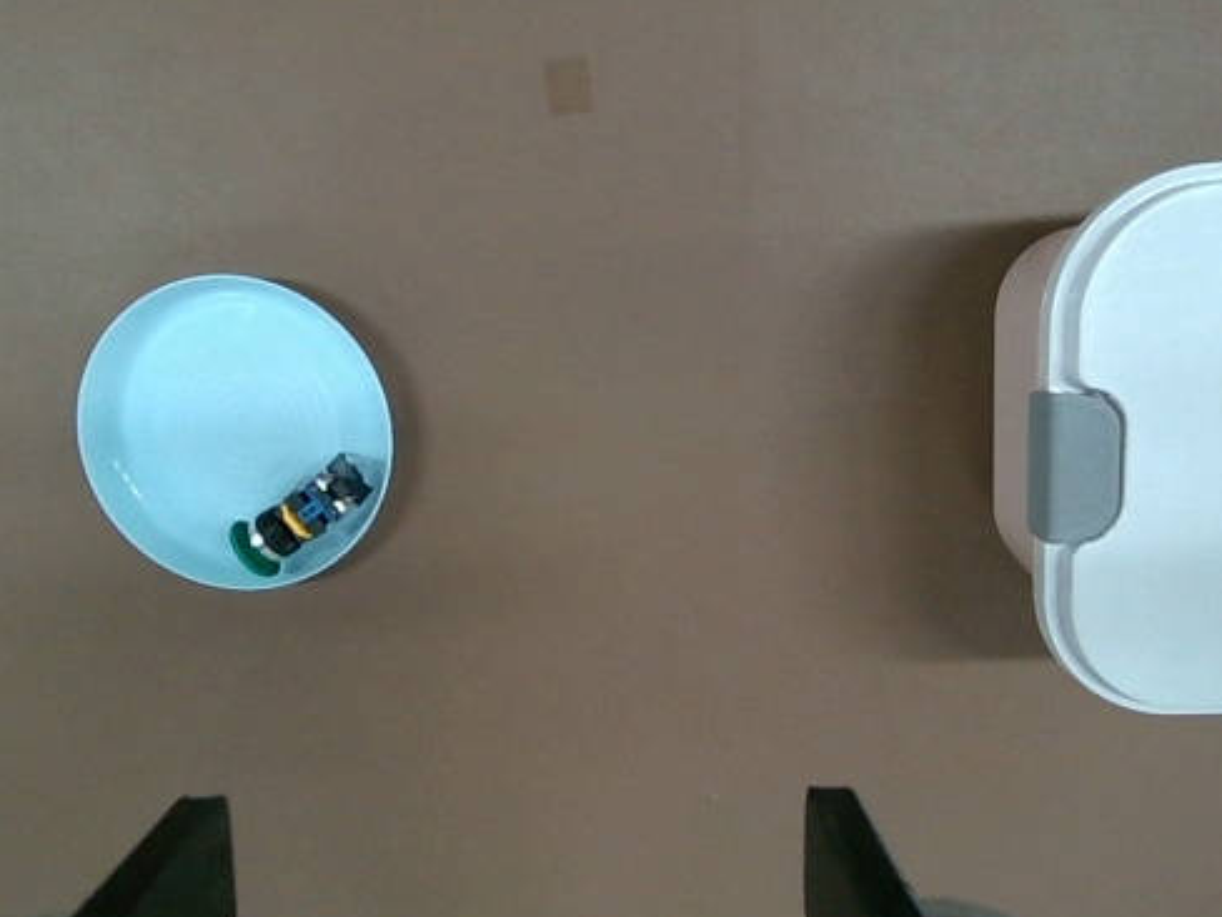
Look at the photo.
What's the depth of the light blue plate in this frame? Measure in centimetres. Answer: 56.7 cm.
To pick up the light blue plate, how wide is it across? Measure in centimetres. Answer: 18.5 cm.
